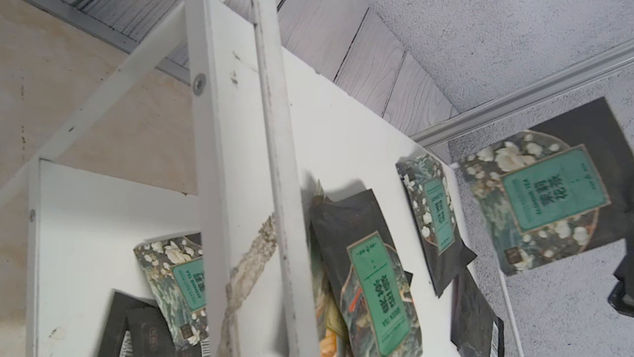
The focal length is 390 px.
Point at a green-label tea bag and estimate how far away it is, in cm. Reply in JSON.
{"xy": [450, 256], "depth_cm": 27.9}
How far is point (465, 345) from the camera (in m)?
0.278
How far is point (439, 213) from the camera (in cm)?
27.2
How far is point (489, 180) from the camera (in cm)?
25.7
